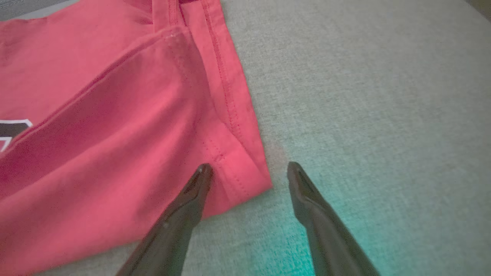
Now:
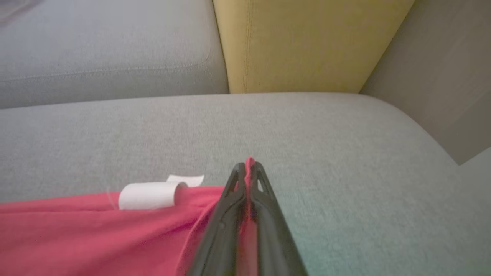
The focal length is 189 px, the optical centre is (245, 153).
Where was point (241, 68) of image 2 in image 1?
out of view
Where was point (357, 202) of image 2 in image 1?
[360, 18]
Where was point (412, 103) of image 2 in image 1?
out of view
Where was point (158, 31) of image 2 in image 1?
out of view
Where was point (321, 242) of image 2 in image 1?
[325, 48]
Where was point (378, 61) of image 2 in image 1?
out of view
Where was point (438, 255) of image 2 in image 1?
[446, 54]
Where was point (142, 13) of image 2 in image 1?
out of view
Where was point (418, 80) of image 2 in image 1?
out of view
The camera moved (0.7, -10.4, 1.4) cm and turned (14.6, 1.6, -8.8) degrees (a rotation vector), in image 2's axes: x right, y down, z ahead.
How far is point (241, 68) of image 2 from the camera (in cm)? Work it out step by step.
Same point in image 1: out of view, so can't triangulate
Estimated depth ≈ 36.9 cm
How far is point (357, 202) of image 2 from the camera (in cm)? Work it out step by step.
Same point in image 1: (360, 18)
Lens distortion: small
Corrected for the turn = (360, 18) rotated by (-14.6, -1.6, 8.8) degrees = (353, 97)
Shift in y = 97 - 202 = -105 px
Pixels from centre = 97 - 153 = -56 px
Depth = (focal length × move down - pixels from centre × move ahead) / shift = (189 × (-10.4) - (-56) × 1.4) / (-105) = (-1965.6 - (-78.4)) / (-105) = -1887.2 / (-105) = 18.0 cm
